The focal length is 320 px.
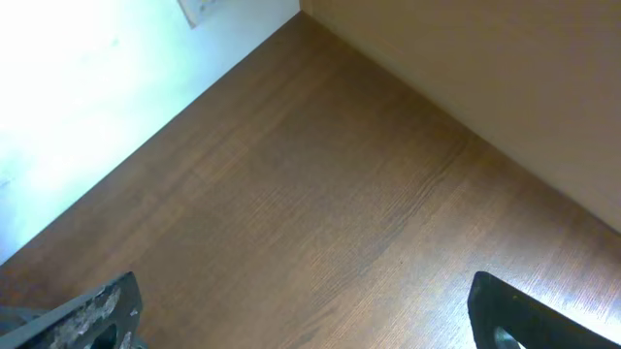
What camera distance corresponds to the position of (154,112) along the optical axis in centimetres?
52.4

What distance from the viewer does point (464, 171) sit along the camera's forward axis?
51.8 cm

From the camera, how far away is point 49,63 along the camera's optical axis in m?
0.353

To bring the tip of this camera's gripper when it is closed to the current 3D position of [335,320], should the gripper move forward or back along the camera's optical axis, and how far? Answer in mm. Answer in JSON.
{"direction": "forward", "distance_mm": 353}

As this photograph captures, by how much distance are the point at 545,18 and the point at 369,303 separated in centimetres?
41.5

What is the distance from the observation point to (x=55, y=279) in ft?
1.564

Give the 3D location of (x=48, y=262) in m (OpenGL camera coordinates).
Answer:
(-0.405, -0.139, -0.486)

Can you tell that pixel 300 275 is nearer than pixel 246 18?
Yes

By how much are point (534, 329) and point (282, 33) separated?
645 millimetres

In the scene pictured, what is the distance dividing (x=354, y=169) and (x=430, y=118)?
0.545 feet

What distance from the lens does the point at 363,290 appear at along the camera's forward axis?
1.510 feet

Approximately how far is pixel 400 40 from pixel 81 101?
1.570 feet

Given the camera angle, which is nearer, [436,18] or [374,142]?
[436,18]

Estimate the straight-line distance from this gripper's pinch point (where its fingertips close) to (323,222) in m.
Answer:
0.404

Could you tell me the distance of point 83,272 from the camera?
0.479m

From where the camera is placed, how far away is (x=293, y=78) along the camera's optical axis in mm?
588

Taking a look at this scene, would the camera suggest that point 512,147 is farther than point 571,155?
Yes

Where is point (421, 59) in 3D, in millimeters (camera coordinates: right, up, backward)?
(186, 186, -512)

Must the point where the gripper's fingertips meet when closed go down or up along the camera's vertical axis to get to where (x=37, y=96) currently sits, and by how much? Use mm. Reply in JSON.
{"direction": "up", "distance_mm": 125}

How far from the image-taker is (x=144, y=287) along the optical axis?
0.469 m

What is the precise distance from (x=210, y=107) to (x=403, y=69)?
353 millimetres

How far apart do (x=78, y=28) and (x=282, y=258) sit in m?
0.388

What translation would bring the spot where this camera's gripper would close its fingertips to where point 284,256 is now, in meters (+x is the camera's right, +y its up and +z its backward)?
(-0.035, -0.092, -0.385)

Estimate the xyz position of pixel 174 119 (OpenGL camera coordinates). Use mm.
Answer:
(-240, 96, -564)

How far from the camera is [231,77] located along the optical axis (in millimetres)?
592
